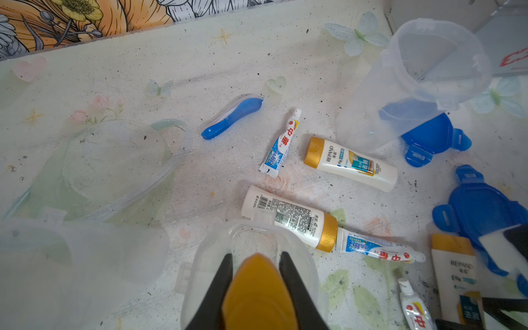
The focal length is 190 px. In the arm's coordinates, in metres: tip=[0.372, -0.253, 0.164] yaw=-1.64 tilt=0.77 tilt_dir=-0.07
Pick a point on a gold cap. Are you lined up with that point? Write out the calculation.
Gold cap: pixel (314, 153)
Spot straight below the gripper: (258, 264)
Error right in the picture ~ 0.076 m
Error up in the picture ~ 0.103 m
Picture right, in the arm's axes = (cos(yaw), sin(yaw)) = (cos(-1.64), sin(-1.64)) = (-0.069, -0.998)
Picture up, in the arm's axes = (-sin(yaw), cos(yaw)) = (0.998, -0.069)
Move = error right * picture right + error up * picture up = 0.076 * (-0.069, -0.998) + 0.103 * (0.998, -0.069) = (0.098, -0.083) m
New position = tip + move = (0.372, -0.253) + (0.098, -0.083) = (0.470, -0.336) m
Distance to move = sqrt(0.098**2 + (-0.083)**2) = 0.128 m
Lined up (within 0.02 m)? 0.128 >= 0.02, so no
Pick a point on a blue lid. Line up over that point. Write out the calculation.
Blue lid: pixel (435, 136)
Spot straight below the gripper: (258, 264)
Error right in the picture ~ 0.262 m
Error up in the picture ~ 0.130 m
Picture right, in the arm's axes = (cos(yaw), sin(yaw)) = (cos(-1.64), sin(-1.64)) = (-0.069, -0.998)
Picture up, in the arm's axes = (-sin(yaw), cos(yaw)) = (0.998, -0.069)
Move = error right * picture right + error up * picture up = 0.262 * (-0.069, -0.998) + 0.130 * (0.998, -0.069) = (0.112, -0.270) m
New position = tip + move = (0.372, -0.253) + (0.112, -0.270) = (0.484, -0.523) m
Distance to move = sqrt(0.112**2 + (-0.270)**2) = 0.292 m
Lined up already (within 0.02 m)? 0.292 >= 0.02, so no
